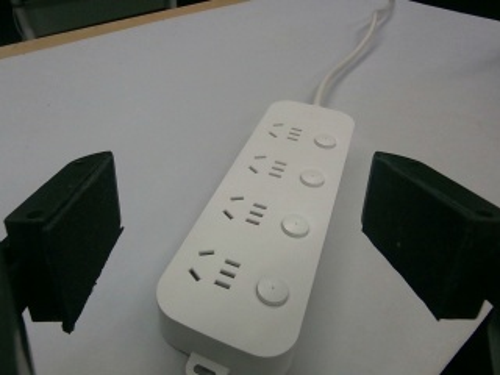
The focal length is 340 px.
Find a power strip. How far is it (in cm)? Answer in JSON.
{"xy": [236, 283], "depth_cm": 16.5}
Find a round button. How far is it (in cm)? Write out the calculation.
Position in the image: (272, 291)
Opposite edges: (257, 292), (288, 292)
Size in the image = 288 - 257 = 31 px
True size ≈ 1.5 cm
Depth = focal length × true size / size in the image = 340 × 1.5 / 31 = 16.5 cm
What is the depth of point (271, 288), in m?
0.160
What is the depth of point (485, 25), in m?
0.505
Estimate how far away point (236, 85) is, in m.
0.372
